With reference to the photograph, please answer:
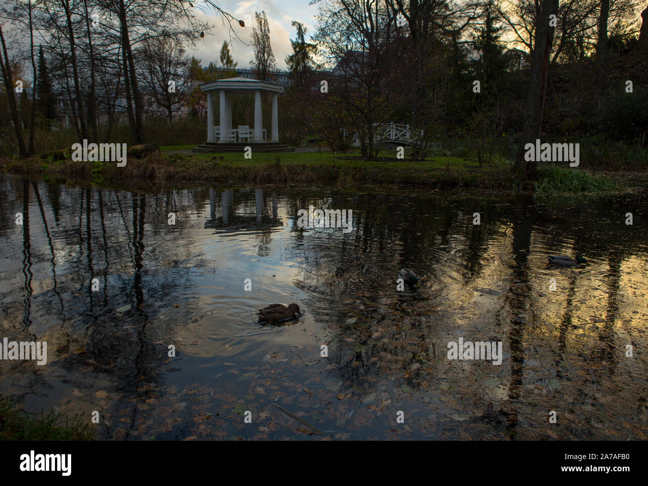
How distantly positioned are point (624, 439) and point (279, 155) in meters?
19.8

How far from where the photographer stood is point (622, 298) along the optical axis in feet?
19.1

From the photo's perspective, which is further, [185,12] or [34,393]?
[185,12]

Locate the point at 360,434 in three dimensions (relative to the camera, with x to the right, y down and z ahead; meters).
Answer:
(0.25, 1.33, 3.25)

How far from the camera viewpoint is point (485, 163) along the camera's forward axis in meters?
19.3

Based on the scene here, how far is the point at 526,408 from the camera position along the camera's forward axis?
3.53 meters

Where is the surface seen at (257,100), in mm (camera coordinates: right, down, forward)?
(-3693, -7878, 25991)

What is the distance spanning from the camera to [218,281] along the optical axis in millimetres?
6377

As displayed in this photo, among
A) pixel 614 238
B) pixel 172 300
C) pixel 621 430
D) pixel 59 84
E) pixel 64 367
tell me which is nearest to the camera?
pixel 621 430

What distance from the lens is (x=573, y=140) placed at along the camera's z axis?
2421 centimetres

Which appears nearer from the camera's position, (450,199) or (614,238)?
(614,238)

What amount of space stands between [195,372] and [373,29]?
17502 millimetres

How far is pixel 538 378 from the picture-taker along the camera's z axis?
396 cm

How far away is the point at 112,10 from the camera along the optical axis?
18811 mm

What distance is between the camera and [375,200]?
13.9 metres

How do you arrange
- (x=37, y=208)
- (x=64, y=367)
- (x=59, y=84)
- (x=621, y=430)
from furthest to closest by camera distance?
(x=59, y=84)
(x=37, y=208)
(x=64, y=367)
(x=621, y=430)

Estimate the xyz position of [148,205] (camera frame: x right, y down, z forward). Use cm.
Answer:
(-484, -104, 1294)

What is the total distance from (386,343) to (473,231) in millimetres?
5836

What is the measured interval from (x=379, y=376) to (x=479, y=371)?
2.89 feet

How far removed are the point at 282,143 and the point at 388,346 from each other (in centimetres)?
2333

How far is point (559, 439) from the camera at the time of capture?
3175mm

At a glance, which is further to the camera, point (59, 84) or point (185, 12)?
point (59, 84)

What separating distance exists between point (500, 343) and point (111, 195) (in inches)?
524
